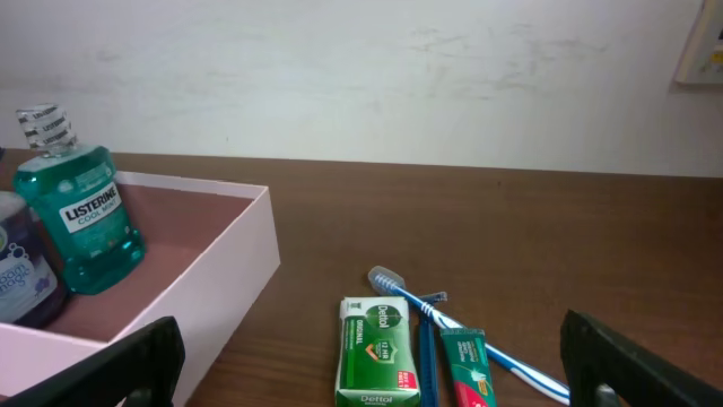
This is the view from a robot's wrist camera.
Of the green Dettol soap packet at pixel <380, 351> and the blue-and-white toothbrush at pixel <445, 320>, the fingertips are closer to the green Dettol soap packet.
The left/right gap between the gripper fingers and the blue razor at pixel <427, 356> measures 5.0 cm to the right.
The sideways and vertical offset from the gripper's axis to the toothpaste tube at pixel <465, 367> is 7.5 cm to the right and 14.1 cm down.
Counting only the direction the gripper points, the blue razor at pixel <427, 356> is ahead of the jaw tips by 12.6 cm.
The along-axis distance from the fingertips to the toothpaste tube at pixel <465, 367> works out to 11.3 cm.
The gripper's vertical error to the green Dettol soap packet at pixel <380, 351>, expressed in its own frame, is 13.0 cm down.
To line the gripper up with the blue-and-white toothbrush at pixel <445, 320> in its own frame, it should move 7.1 cm to the right and 14.2 cm down.
